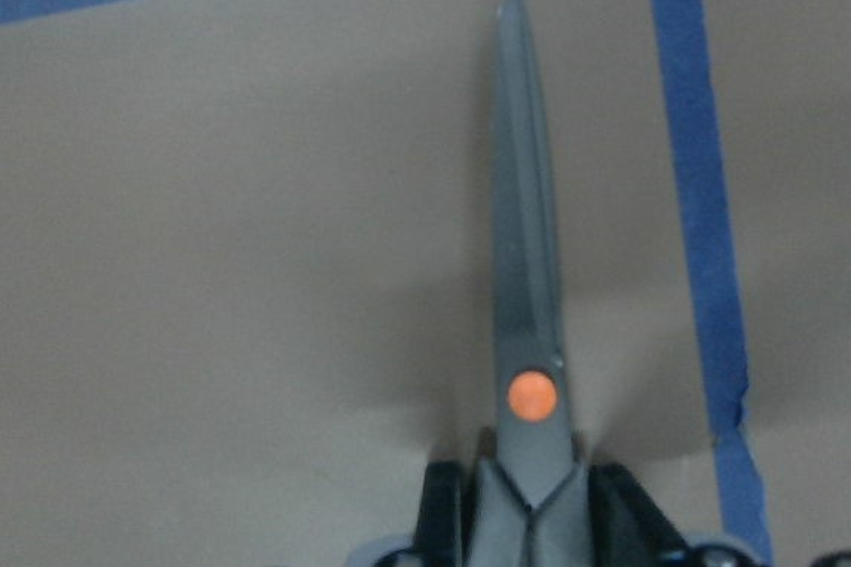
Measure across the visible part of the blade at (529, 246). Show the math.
Physical span ≈ 1.3 cm
Edges: (493, 248), (554, 246)
Span in pixels = sqrt((554 - 493)^2 + (248 - 246)^2) = 61 px
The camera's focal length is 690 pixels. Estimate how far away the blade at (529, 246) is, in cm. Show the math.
Depth = focal length * physical span / span in pixels = 690 * 1.3 / 61 = 14.7 cm
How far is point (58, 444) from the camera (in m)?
0.156
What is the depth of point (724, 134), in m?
0.141
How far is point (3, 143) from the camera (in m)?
0.148
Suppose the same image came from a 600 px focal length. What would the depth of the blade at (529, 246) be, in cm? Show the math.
Depth = focal length * physical span / span in pixels = 600 * 1.3 / 61 = 12.8 cm
